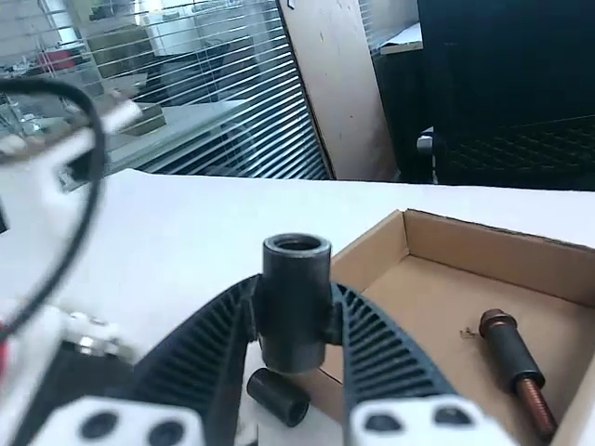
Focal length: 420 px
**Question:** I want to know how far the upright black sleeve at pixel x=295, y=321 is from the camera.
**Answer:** About 11.2 centimetres.

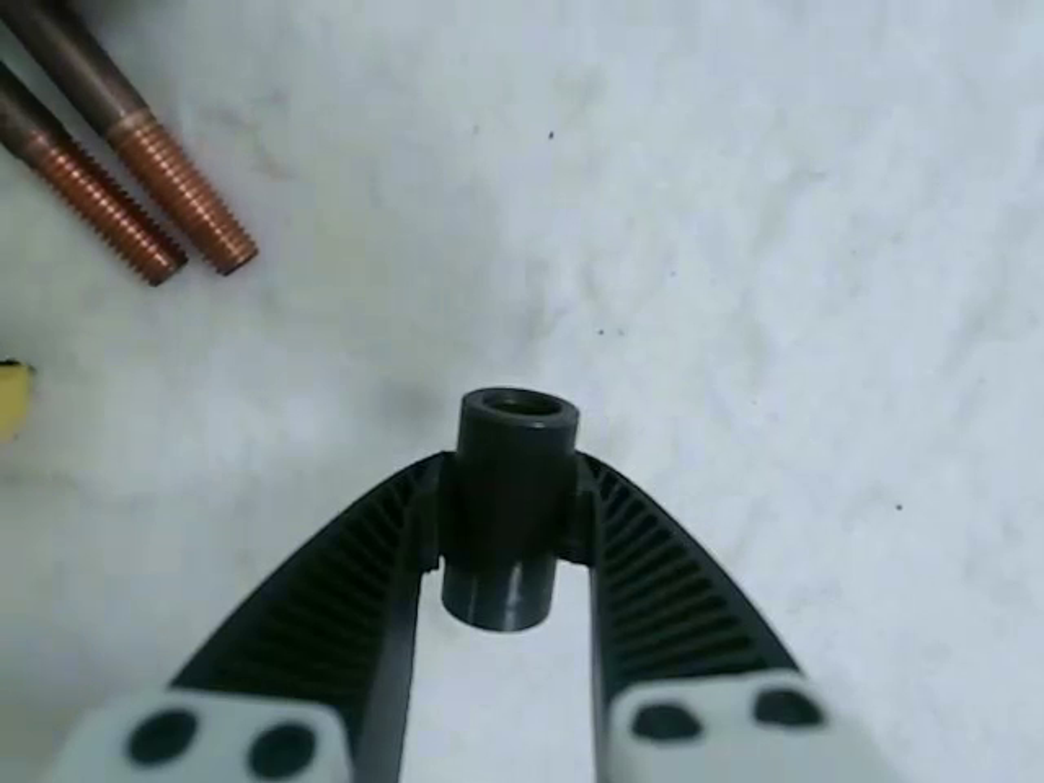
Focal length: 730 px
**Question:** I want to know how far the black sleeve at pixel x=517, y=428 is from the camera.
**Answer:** About 11.6 centimetres.

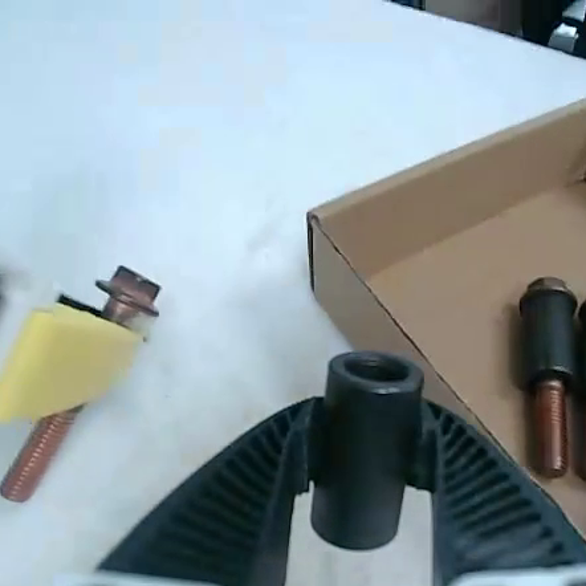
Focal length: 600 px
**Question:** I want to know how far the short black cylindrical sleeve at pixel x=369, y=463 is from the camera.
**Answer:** About 11.6 centimetres.

